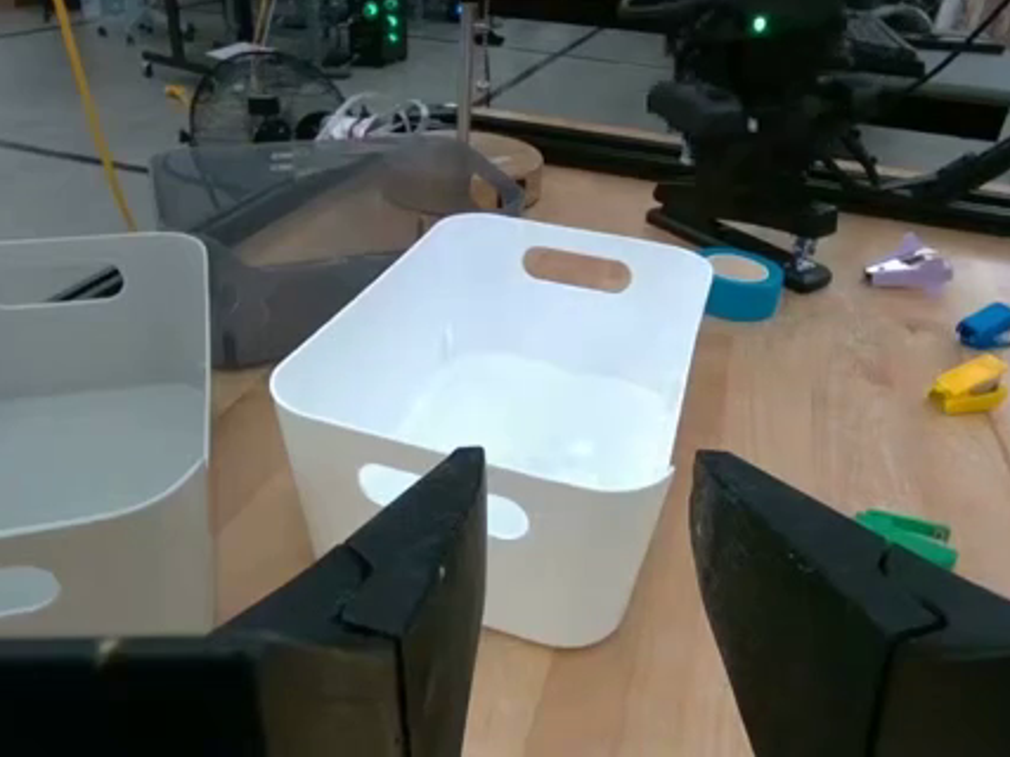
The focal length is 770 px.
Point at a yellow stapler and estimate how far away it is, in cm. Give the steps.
Location: (966, 389)
Endpoints: (935, 384), (1001, 384)
Size in the image = 1001 − 935 = 66 px
Real size ≈ 3.4 cm
Depth = focal length × real size / size in the image = 770 × 3.4 / 66 = 39.7 cm
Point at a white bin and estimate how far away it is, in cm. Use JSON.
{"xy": [509, 363], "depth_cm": 42.4}
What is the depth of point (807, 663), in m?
0.07
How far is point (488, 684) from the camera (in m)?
0.26
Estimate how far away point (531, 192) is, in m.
0.64
